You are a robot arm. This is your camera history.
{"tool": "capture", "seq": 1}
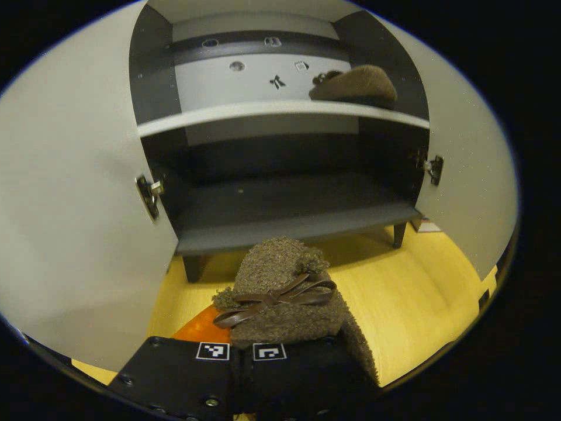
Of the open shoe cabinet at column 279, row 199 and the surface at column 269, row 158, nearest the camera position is the open shoe cabinet at column 279, row 199.
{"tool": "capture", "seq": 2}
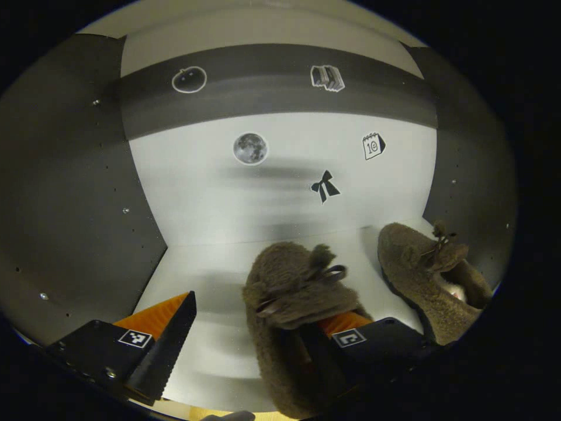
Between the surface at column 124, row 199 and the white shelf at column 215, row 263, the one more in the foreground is the surface at column 124, row 199.
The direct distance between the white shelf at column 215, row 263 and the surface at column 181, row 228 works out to 0.08 meters.
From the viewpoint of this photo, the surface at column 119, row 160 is 0.15 meters away.
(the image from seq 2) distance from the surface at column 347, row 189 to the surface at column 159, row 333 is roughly 0.27 meters
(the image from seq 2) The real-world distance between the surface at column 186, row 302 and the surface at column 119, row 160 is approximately 0.19 meters.
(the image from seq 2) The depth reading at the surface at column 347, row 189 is 0.26 meters.
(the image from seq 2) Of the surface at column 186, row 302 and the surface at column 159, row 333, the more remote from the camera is the surface at column 186, row 302.
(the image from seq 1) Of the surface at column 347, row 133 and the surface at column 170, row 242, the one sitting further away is the surface at column 347, row 133.
